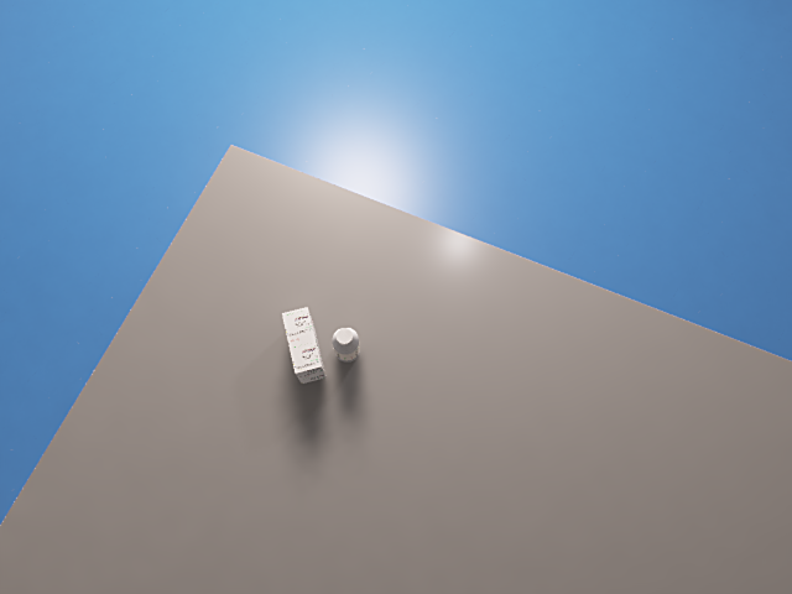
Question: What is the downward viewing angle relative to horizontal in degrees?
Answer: 70°

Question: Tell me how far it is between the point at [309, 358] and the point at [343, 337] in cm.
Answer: 7 centimeters

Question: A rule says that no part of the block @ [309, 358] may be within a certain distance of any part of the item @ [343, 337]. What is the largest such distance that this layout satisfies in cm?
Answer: 3 centimeters

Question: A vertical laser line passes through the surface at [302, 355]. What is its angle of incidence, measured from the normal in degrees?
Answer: 0°

